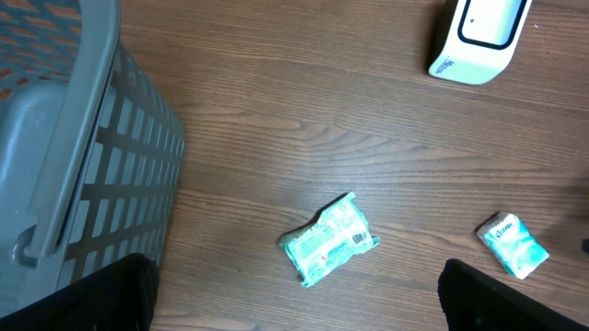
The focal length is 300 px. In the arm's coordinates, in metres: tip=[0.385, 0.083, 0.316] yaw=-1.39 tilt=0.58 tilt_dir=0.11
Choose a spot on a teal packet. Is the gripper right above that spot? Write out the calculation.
Teal packet: pixel (322, 245)
Going straight down, the gripper lands at: (284, 218)
Offset right in the picture: about 0.049 m
Offset up in the picture: about -0.032 m
Picture right, in the arm's axes = (cos(yaw), sin(yaw)) = (cos(-1.39), sin(-1.39)) = (0.180, -0.984)
Picture up, in the arm's axes = (-sin(yaw), cos(yaw)) = (0.984, 0.180)
Move = offset right * picture right + offset up * picture up = 0.049 * (0.180, -0.984) + (-0.032) * (0.984, 0.180) = (-0.023, -0.054) m
Target = tip + move = (0.385, 0.083) + (-0.023, -0.054) = (0.362, 0.029) m
Length of the move = sqrt((-0.023)^2 + (-0.054)^2) = 0.059 m
Lined up (within 0.02 m)? 0.059 >= 0.02, so no
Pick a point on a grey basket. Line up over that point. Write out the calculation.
Grey basket: pixel (125, 160)
Going straight down, the gripper lands at: (284, 218)
Offset right in the picture: about -0.120 m
Offset up in the picture: about 0.050 m
Picture right, in the arm's axes = (cos(yaw), sin(yaw)) = (cos(-1.39), sin(-1.39)) = (0.180, -0.984)
Picture up, in the arm's axes = (-sin(yaw), cos(yaw)) = (0.984, 0.180)
Move = offset right * picture right + offset up * picture up = -0.120 * (0.180, -0.984) + 0.050 * (0.984, 0.180) = (0.028, 0.127) m
Target = tip + move = (0.385, 0.083) + (0.028, 0.127) = (0.413, 0.210) m
Length of the move = sqrt(0.028^2 + 0.127^2) = 0.130 m
Lined up to begin with (within 0.02 m)? 0.130 >= 0.02, so no
